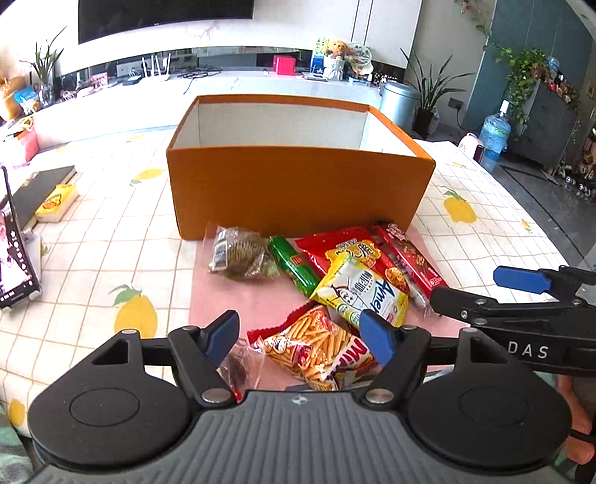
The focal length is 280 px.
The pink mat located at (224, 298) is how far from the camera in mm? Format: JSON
{"estimate_mm": 250}
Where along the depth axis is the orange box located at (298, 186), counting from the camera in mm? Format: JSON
{"estimate_mm": 268}
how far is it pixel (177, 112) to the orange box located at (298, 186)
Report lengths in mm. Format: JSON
{"estimate_mm": 1560}
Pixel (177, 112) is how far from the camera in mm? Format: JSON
{"estimate_mm": 1415}
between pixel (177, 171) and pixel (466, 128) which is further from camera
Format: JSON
{"estimate": "pixel (466, 128)"}
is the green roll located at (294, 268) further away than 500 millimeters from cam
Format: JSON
{"estimate": false}
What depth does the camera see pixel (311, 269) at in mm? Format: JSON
{"estimate_mm": 269}
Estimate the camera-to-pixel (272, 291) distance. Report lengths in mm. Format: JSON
{"estimate_mm": 263}
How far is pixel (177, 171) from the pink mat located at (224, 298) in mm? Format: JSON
{"estimate_mm": 127}
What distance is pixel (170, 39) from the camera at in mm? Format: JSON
{"estimate_mm": 1237}
